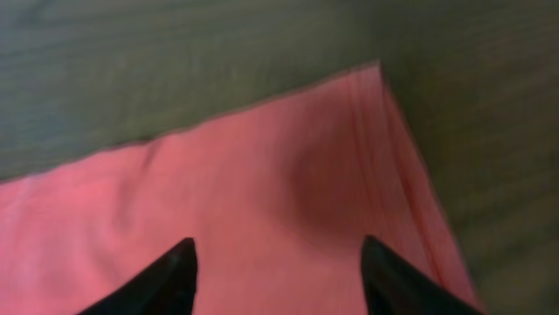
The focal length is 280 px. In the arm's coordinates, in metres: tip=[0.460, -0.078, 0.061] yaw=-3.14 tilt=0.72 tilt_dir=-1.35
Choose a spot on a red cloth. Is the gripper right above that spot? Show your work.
Red cloth: pixel (293, 176)
Going straight down, the gripper lands at: (300, 250)
Error right in the image: about -0.004 m
Error up in the image: about 0.043 m
Image right, in the arm's axes = (cos(yaw), sin(yaw)) = (cos(-3.14), sin(-3.14)) = (-1.000, -0.002)
Image up, in the arm's axes = (-sin(yaw), cos(yaw)) = (0.002, -1.000)
Move = error right * image right + error up * image up = -0.004 * (-1.000, -0.002) + 0.043 * (0.002, -1.000) = (0.004, -0.043) m
New position = tip + move = (0.460, -0.078) + (0.004, -0.043) = (0.464, -0.121) m
Length of the move = sqrt(0.004^2 + (-0.043)^2) = 0.043 m
Lined up (within 0.02 m)? 0.043 >= 0.02, so no
